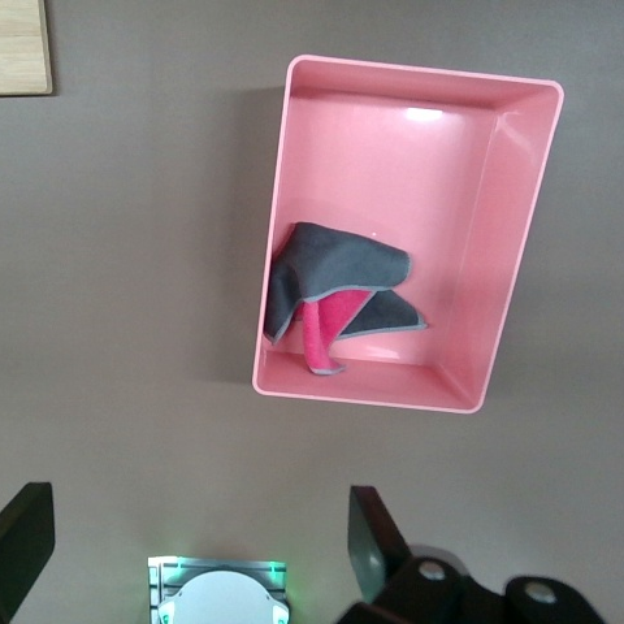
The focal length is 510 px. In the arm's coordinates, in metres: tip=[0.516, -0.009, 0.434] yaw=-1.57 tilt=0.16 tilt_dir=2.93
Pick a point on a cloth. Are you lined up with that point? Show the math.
Cloth: pixel (334, 280)
Spot straight below the gripper: (239, 264)
Gap right in the picture ≈ 0.106 m
Gap up in the picture ≈ -0.013 m
Picture right, in the arm's axes = (cos(yaw), sin(yaw)) = (cos(-1.57), sin(-1.57)) = (0.001, -1.000)
Picture up, in the arm's axes = (-sin(yaw), cos(yaw)) = (1.000, 0.001)
Move = gap right × picture right + gap up × picture up = 0.106 × (0.001, -1.000) + (-0.013) × (1.000, 0.001) = (-0.013, -0.106) m
Target = tip + move = (0.516, -0.009) + (-0.013, -0.106) = (0.503, -0.115) m
Distance to move = √((-0.013)² + (-0.106)²) = 0.107 m
Lined up (within 0.02 m)? 0.107 ≥ 0.02, so no
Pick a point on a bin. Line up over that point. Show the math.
Bin: pixel (508, 247)
Spot straight below the gripper: (239, 264)
Gap right in the picture ≈ 0.263 m
Gap up in the picture ≈ 0.031 m
Picture right, in the arm's axes = (cos(yaw), sin(yaw)) = (cos(-1.57), sin(-1.57)) = (0.001, -1.000)
Picture up, in the arm's axes = (-sin(yaw), cos(yaw)) = (1.000, 0.001)
Move = gap right × picture right + gap up × picture up = 0.263 × (0.001, -1.000) + 0.031 × (1.000, 0.001) = (0.031, -0.263) m
Target = tip + move = (0.516, -0.009) + (0.031, -0.263) = (0.547, -0.272) m
Distance to move = √(0.031² + (-0.263)²) = 0.265 m
Lined up before the move (within 0.02 m)? 0.265 ≥ 0.02, so no
